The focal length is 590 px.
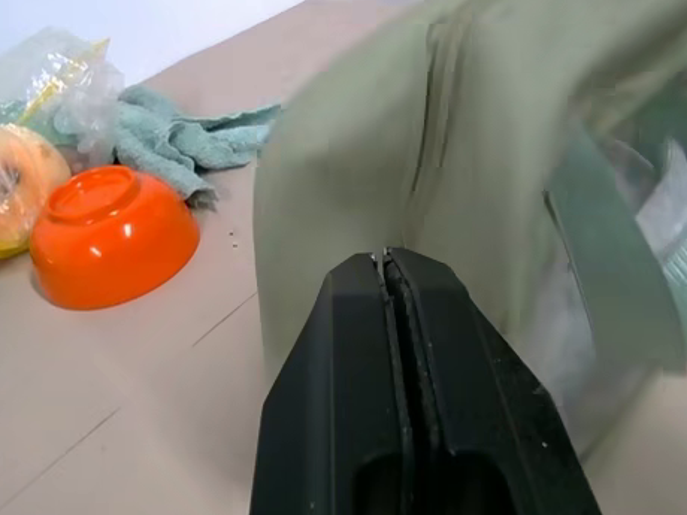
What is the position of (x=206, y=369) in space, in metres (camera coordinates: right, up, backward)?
(-0.068, -0.056, -0.294)

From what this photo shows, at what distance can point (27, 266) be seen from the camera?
39.0 centimetres

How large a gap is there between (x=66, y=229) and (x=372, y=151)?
0.29 m

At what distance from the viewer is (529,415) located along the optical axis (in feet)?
0.21

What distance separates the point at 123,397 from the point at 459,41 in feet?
0.80

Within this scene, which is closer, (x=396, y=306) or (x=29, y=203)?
(x=396, y=306)

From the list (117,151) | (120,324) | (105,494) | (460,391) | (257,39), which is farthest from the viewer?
(257,39)

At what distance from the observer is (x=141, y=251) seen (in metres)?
0.35

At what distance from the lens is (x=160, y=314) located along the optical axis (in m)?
0.33

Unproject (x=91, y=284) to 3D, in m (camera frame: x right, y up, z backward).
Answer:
(-0.147, -0.016, -0.340)

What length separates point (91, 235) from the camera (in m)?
0.34

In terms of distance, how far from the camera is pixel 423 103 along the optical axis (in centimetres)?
11.4

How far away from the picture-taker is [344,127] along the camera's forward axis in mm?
109

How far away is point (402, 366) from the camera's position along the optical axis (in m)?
0.07

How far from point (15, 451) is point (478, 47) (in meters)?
0.27

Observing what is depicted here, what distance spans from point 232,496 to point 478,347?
0.20 metres

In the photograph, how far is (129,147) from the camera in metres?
0.43

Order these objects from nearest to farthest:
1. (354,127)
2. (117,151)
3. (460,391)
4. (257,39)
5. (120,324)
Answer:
(460,391) → (354,127) → (120,324) → (117,151) → (257,39)

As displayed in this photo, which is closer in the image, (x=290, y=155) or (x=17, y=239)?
(x=290, y=155)

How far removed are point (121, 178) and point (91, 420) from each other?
0.16 meters

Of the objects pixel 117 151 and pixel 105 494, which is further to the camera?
pixel 117 151

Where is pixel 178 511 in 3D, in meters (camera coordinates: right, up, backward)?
(-0.066, -0.102, -0.234)
